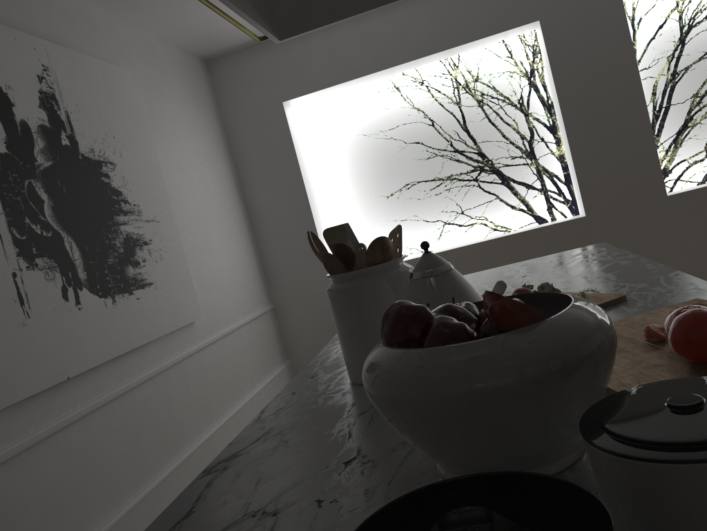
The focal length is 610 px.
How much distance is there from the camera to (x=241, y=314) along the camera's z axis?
381 cm

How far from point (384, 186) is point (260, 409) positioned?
1859mm

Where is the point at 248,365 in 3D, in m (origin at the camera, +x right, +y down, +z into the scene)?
(-0.64, 0.61, 3.73)

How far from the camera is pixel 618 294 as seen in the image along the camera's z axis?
125cm

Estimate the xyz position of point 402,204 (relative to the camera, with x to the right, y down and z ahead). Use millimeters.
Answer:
(360, -452, 4529)

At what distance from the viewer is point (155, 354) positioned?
2.79 m

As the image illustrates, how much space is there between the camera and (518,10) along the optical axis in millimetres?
3838

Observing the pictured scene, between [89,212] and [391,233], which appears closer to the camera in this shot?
[391,233]

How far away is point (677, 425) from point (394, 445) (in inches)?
16.5

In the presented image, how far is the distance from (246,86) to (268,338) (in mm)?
1737

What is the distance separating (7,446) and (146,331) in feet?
2.83

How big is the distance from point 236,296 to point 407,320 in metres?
3.27

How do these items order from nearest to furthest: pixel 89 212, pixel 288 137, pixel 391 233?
1. pixel 391 233
2. pixel 89 212
3. pixel 288 137

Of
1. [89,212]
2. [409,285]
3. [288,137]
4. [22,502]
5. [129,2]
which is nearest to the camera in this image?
[409,285]

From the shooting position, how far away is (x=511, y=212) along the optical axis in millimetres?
4384

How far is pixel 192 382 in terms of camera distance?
3.06m

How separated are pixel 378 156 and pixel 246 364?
1.82 meters

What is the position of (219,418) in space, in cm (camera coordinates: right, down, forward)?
(-70, 81, 323)

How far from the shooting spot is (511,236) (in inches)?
158

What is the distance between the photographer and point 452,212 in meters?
4.46

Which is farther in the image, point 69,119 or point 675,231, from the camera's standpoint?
point 675,231

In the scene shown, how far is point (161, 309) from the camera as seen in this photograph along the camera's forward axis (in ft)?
9.37

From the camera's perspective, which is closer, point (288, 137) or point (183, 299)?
point (183, 299)
